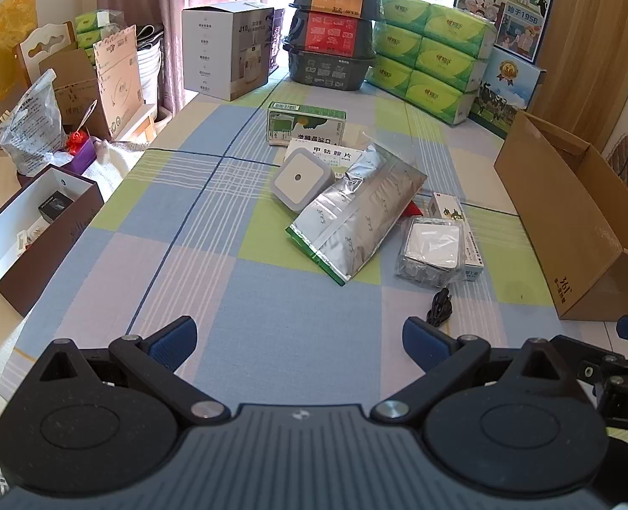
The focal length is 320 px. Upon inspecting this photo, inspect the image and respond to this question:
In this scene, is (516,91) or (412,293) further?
(516,91)

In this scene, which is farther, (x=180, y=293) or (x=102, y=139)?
(x=102, y=139)

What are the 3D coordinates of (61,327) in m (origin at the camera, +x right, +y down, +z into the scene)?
(-0.238, 0.072, 0.223)

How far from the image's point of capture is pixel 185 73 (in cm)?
52.7

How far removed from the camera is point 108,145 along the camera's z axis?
2.753 ft

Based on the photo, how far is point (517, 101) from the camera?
0.55 m

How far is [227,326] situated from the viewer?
26.1cm

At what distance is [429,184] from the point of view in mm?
446

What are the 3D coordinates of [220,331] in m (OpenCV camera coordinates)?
(-0.079, 0.066, 0.257)

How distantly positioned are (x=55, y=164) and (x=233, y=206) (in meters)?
0.77

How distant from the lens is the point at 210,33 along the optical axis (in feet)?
1.45

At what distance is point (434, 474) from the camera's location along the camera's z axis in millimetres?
42

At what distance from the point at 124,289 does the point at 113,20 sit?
53.63 inches

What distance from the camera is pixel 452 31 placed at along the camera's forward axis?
0.47 metres

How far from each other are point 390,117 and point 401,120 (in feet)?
0.07

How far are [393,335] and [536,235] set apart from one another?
0.961 feet

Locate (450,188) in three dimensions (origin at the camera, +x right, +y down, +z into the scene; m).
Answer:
(0.212, -0.101, 0.450)

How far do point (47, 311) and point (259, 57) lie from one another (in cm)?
57.3

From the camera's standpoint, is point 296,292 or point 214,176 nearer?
point 296,292

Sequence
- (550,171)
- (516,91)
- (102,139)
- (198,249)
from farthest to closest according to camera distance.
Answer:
(102,139), (516,91), (550,171), (198,249)

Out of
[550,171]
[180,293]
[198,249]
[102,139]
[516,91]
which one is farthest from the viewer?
[102,139]

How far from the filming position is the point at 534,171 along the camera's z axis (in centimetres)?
38.6

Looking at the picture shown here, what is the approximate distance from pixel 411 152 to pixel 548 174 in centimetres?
23.4
